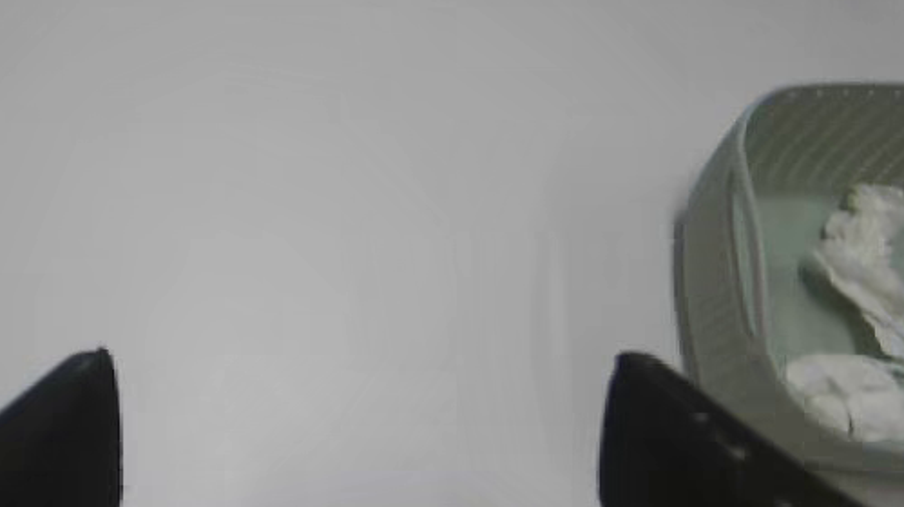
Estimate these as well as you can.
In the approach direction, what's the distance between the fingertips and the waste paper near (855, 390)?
In the gripper's forward direction, the gap from the tips to the waste paper near (855, 390) measures 240 mm.
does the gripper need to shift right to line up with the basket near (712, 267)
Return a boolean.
true
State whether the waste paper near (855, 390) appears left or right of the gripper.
Measured against the claw, the waste paper near (855, 390) lies right.
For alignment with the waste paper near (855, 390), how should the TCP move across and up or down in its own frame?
To center the waste paper near (855, 390) on the tool axis, the gripper moves 222 mm to the right and 151 mm down.
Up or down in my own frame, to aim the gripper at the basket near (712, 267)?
In the gripper frame, the vertical direction toward the basket near (712, 267) is down.
